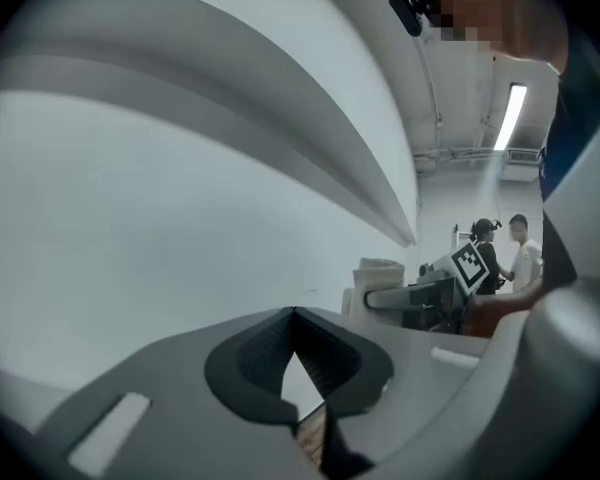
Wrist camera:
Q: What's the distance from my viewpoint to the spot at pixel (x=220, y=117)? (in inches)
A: Roughly 10.6 in.
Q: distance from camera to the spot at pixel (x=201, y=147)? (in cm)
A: Close to 25.6 cm.
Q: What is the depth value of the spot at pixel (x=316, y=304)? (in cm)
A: 60.3 cm or so.
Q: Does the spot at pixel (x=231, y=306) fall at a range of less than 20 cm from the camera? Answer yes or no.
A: no
